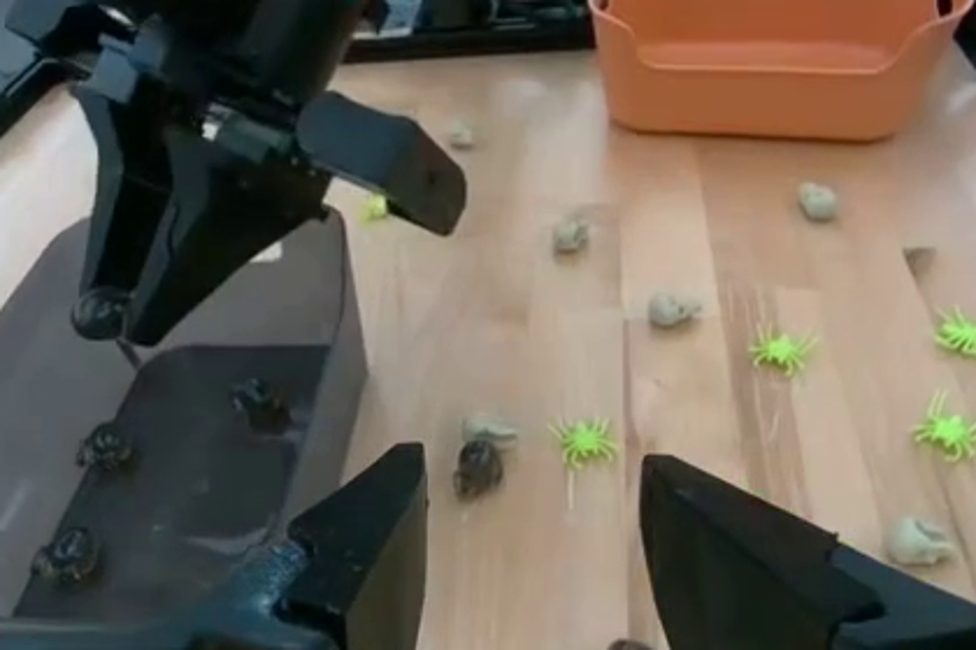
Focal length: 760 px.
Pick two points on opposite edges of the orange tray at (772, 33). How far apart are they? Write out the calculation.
Actual span ≈ 19.2 cm
Edge pixels: (596, 37), (951, 37)
Span in pixels = 951 − 596 = 355 px
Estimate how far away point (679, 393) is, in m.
0.34
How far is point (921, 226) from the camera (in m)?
0.40
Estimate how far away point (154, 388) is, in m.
0.38
